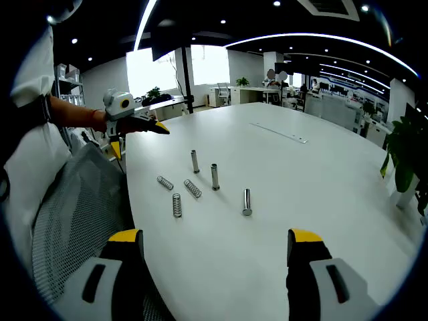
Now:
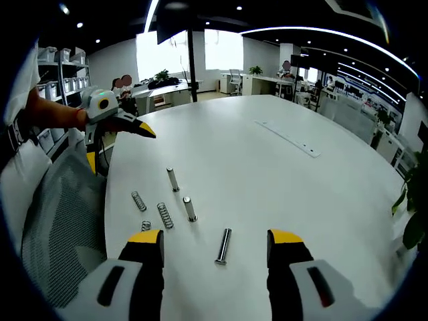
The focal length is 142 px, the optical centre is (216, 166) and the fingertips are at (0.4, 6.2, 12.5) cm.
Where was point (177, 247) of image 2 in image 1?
[206, 209]
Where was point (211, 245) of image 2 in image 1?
[235, 203]
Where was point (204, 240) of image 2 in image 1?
[228, 200]
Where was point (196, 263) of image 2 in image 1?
[226, 217]
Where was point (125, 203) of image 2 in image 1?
[151, 186]
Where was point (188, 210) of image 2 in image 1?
[213, 178]
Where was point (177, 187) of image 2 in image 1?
[198, 169]
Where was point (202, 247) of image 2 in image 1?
[227, 205]
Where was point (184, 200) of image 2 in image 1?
[212, 167]
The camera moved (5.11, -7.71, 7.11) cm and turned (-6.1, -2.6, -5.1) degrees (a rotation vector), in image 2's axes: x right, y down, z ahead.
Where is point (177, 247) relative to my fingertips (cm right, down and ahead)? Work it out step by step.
Same point in image 1: (206, 209)
Lens distortion: too large to triangulate
Depth ≈ 19.1 cm
Right of the camera ≈ -6.2 cm
Down from the camera ≈ 12.9 cm
Offset = (right, down, depth) - fingertips = (-6.2, 12.9, 19.1) - (0.4, 6.2, 12.5) = (-6.6, 6.7, 6.6) cm
Would the fingertips close on that exact spot? no
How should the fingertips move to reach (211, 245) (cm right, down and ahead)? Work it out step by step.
Same point in image 1: (235, 203)
Lens distortion: too large to triangulate
Depth ≈ 19.6 cm
Right of the camera ≈ -0.8 cm
Down from the camera ≈ 12.3 cm
Offset = (right, down, depth) - fingertips = (-0.8, 12.3, 19.6) - (0.4, 6.2, 12.5) = (-1.2, 6.1, 7.1) cm
Would the fingertips close on that exact spot? no
